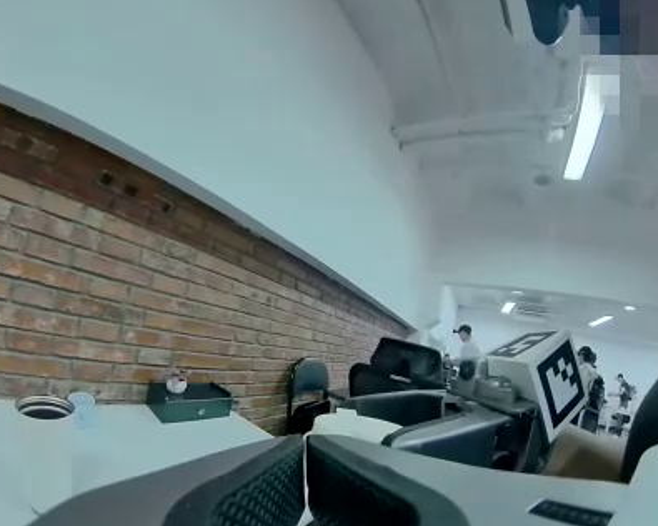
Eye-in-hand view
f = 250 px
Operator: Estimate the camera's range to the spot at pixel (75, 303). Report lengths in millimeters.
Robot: approx. 454 mm
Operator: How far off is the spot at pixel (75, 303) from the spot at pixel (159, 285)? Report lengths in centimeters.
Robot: approx. 24.6 cm
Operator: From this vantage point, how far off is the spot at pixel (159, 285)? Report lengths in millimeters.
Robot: approx. 661 mm
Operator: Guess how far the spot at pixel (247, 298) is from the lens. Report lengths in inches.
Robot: approx. 37.8 in
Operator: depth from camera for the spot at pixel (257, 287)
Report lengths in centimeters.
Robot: approx. 100.4 cm
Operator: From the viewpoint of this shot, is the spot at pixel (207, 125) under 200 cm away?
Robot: yes
